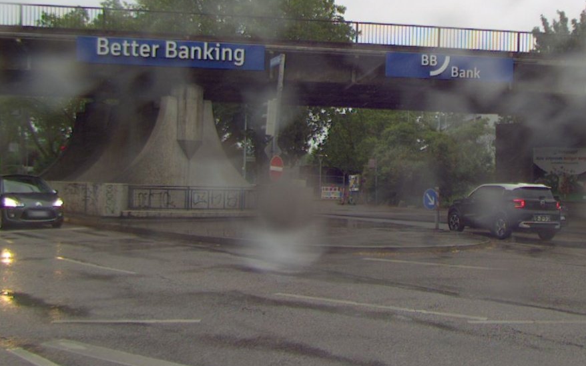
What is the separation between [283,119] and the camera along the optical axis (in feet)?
167

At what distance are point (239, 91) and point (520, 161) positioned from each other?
14546mm

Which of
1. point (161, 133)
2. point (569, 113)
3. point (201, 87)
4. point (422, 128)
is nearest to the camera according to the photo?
point (161, 133)

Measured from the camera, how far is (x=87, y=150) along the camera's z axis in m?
33.0

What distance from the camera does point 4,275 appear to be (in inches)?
407

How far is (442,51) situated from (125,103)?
13.5 m

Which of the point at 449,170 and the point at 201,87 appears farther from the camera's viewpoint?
the point at 449,170

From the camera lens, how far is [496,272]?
410 inches

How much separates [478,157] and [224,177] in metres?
21.0

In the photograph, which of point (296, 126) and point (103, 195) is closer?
point (103, 195)

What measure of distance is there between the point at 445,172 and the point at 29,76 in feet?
79.4

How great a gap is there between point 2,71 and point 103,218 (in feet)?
32.8

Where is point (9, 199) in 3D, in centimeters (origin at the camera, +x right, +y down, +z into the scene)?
(-800, 42, 1983)

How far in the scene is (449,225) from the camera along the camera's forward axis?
19.0 m

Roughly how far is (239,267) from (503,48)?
1877cm

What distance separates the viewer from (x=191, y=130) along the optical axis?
25425 mm

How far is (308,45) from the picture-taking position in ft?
80.9

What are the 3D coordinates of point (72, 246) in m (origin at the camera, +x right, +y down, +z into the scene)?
(-4.49, 1.24, 14.20)

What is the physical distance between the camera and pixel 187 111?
25.3m

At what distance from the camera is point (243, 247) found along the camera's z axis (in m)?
14.3

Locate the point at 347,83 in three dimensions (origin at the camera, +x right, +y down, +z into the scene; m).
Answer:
(2.34, -4.07, 27.63)

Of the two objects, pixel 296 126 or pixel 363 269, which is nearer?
pixel 363 269

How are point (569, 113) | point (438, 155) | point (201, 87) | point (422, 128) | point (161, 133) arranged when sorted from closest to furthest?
point (161, 133) → point (201, 87) → point (569, 113) → point (438, 155) → point (422, 128)
